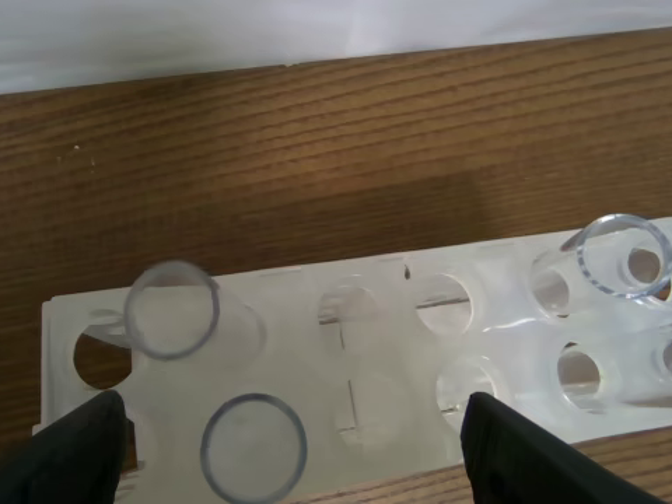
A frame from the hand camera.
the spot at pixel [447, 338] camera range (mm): 125
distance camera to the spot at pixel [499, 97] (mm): 267
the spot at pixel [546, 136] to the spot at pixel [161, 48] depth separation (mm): 40
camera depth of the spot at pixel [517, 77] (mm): 273
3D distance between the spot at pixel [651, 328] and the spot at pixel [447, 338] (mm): 60
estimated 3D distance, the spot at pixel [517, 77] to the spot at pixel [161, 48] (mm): 200
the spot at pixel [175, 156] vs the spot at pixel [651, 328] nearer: spot at pixel [651, 328]
